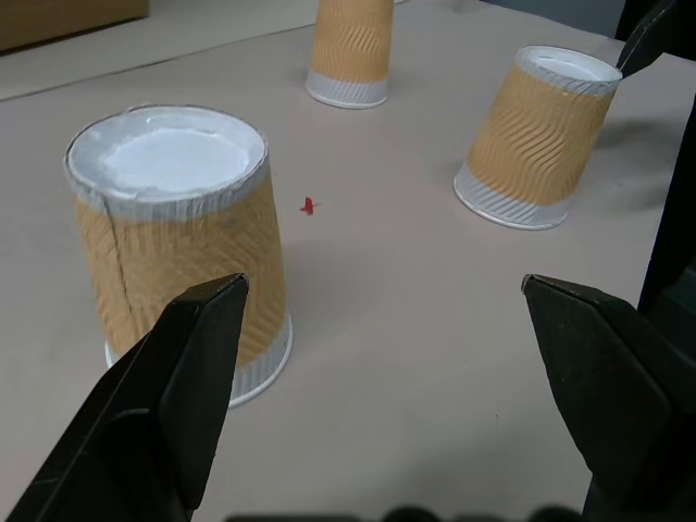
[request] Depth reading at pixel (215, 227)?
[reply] Its depth is about 122 millimeters.
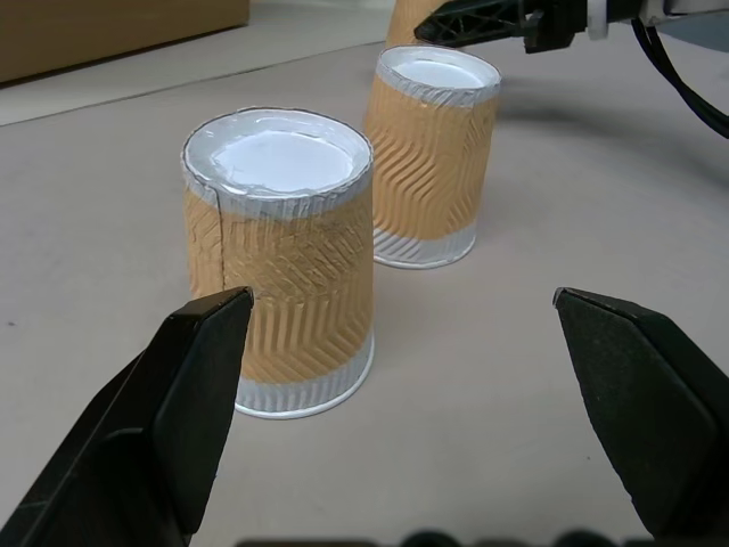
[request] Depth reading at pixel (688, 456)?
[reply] Its depth is about 63 millimeters.
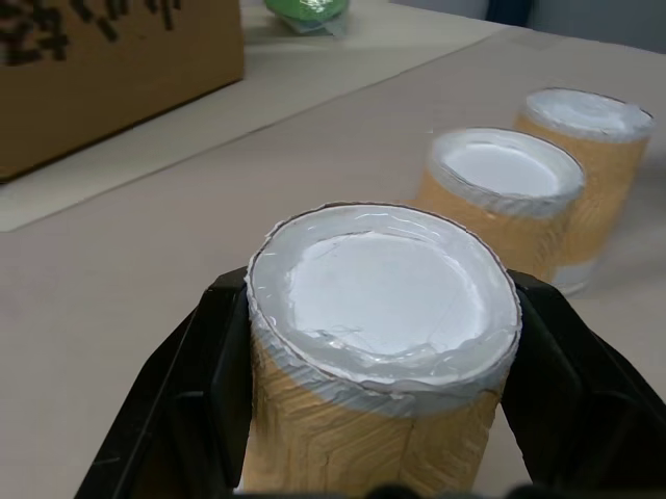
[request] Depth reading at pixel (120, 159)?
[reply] Its depth is about 300 millimeters.
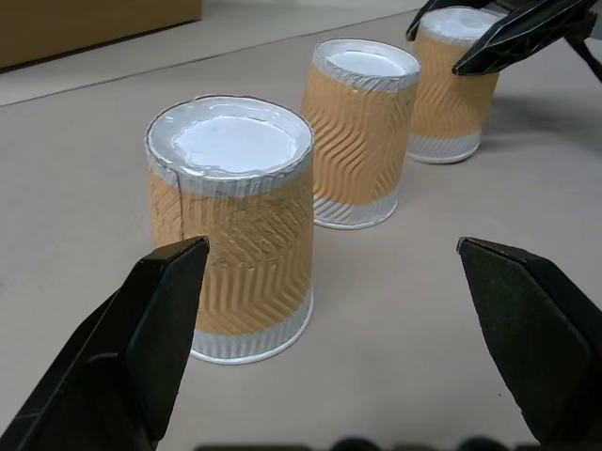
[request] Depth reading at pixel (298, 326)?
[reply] Its depth is about 167 millimeters.
